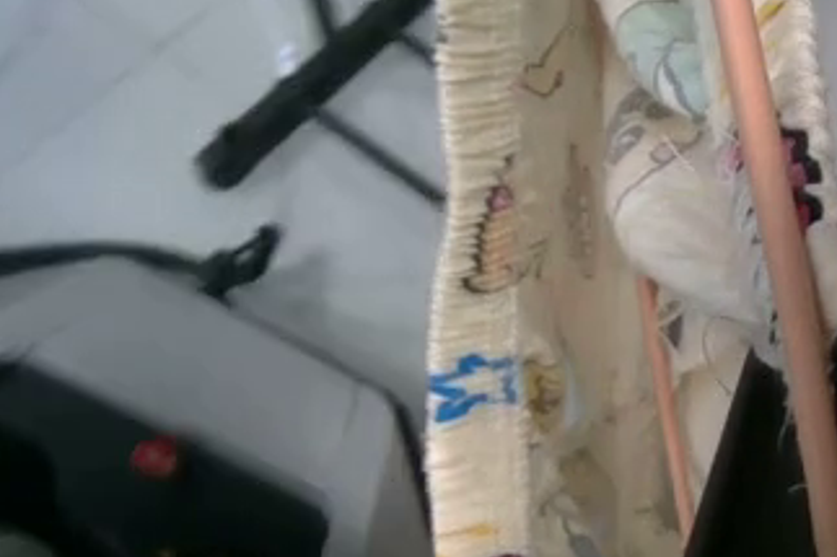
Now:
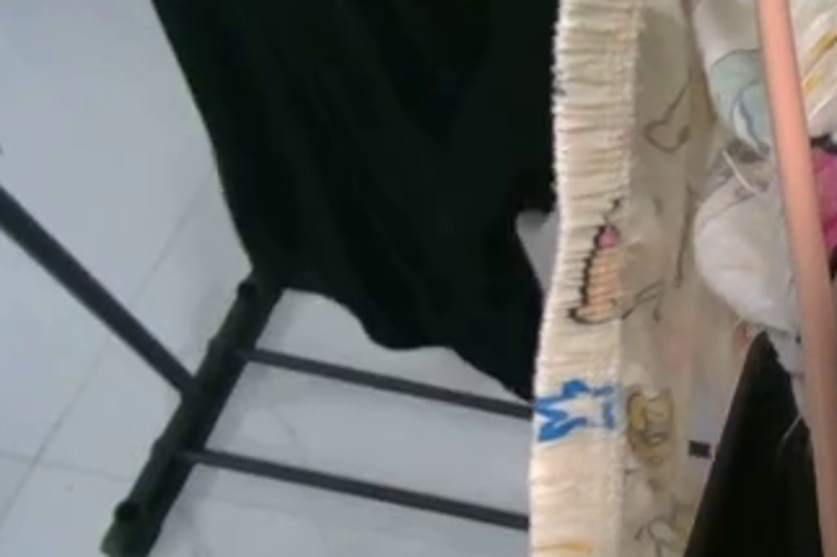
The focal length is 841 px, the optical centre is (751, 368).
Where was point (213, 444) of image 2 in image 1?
[333, 106]
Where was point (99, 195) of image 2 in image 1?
out of view
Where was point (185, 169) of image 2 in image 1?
out of view
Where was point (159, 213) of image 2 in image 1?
out of view
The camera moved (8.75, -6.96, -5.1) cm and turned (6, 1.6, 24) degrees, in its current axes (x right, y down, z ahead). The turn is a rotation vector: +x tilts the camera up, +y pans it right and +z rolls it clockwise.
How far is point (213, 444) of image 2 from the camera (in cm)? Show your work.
Match in image 1: (333, 106)
Lens distortion: small
Corrected for the turn = (333, 106) rotated by (-6, -1.6, -24) degrees = (258, 389)
Shift in y = 389 - 444 = -55 px
Pixels from centre = 389 - 368 = 21 px
Depth = (focal length * move down - pixels from centre * move ahead) / shift = (841 * (-6.96) - 21 * (-5.1)) / (-55) = (-5853.36 - (-107.1)) / (-55) = -5746.26 / (-55) = 104.5 cm
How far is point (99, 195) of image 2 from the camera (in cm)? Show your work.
Match in image 1: out of view, so can't triangulate
Depth: about 116.5 cm
